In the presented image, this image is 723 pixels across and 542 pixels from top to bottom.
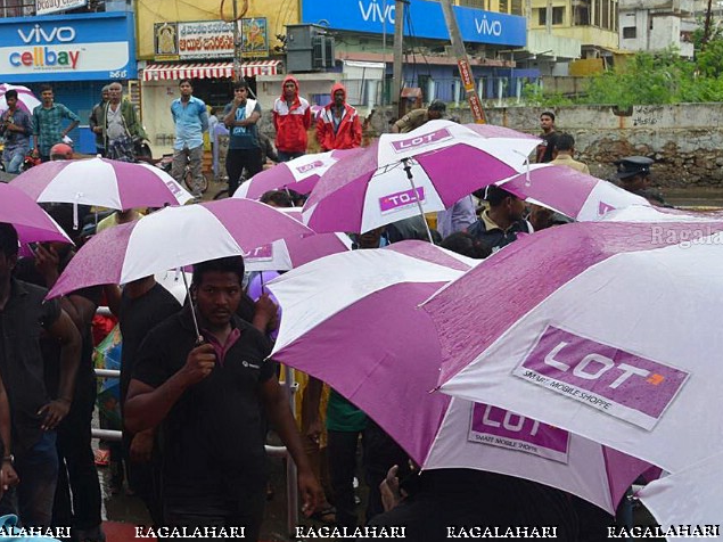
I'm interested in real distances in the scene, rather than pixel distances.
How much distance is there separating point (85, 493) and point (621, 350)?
3465 mm

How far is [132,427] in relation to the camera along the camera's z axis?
3.45m

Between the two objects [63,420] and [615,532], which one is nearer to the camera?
[615,532]

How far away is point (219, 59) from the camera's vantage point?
28112 mm

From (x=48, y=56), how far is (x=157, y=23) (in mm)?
3960

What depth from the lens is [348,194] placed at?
16.7ft

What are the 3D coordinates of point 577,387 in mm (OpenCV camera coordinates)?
(474, 255, 2136)

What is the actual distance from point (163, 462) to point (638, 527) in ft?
6.75

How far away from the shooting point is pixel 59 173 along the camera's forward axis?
5.55 m

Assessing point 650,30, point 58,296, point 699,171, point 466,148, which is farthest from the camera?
point 650,30

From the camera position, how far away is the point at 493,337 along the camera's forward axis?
2249 millimetres

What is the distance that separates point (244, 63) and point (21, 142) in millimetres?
16374

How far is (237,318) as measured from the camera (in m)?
3.86

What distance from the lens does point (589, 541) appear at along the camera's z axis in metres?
3.39

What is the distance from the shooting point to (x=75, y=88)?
2963cm

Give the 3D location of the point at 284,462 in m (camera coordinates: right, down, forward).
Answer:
(-0.47, 1.15, 5.62)

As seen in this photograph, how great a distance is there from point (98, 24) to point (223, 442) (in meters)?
27.7

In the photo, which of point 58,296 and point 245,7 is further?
point 245,7

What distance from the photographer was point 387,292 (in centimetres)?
301

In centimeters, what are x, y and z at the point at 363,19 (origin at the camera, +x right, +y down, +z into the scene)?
(8, -848, 3078)

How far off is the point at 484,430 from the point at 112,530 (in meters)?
3.37

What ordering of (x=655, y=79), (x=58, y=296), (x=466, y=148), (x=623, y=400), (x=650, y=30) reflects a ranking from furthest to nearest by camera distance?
(x=650, y=30) > (x=655, y=79) > (x=466, y=148) > (x=58, y=296) > (x=623, y=400)
